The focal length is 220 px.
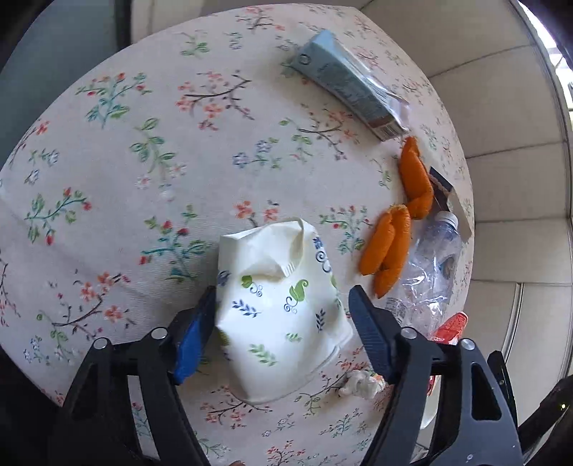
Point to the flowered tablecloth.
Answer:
(143, 143)

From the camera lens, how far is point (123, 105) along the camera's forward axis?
94 mm

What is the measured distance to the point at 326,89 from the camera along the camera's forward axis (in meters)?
0.168

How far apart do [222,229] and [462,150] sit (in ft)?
1.652

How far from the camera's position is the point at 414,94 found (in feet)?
0.795

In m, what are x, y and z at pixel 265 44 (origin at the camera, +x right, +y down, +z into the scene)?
(-0.018, -0.168, 0.141)

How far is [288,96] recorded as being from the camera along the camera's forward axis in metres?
0.151

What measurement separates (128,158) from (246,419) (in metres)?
0.202

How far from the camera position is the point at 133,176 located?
0.334 ft

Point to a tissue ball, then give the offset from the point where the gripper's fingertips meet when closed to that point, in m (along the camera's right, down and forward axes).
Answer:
(360,384), offset (0.065, 0.096, 0.023)

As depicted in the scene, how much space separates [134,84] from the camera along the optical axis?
95 mm

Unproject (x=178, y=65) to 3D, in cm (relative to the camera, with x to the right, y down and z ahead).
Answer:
(-7.7, -12.1, 10.9)

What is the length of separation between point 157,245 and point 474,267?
1.168 meters

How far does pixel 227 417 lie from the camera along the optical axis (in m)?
0.120

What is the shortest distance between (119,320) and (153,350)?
5.9 centimetres

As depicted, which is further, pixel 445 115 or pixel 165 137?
pixel 445 115

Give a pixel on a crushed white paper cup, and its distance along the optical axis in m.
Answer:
(283, 315), 0.100 m

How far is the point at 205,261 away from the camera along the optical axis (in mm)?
122

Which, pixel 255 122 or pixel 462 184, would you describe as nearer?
pixel 255 122

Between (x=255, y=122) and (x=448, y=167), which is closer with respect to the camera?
(x=255, y=122)
